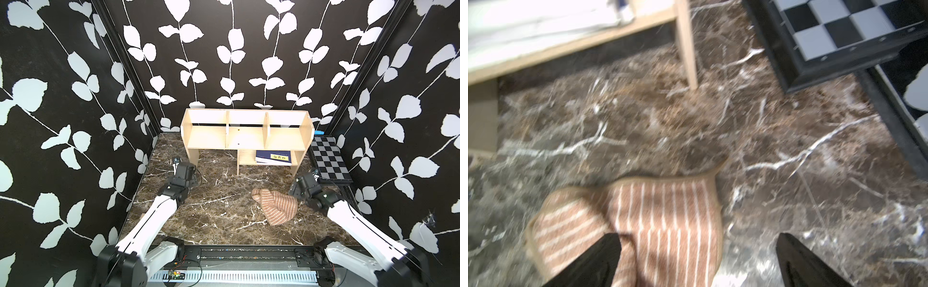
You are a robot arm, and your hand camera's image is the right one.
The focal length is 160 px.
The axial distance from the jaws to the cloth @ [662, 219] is 8.6 centimetres.
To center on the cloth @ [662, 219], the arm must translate left.
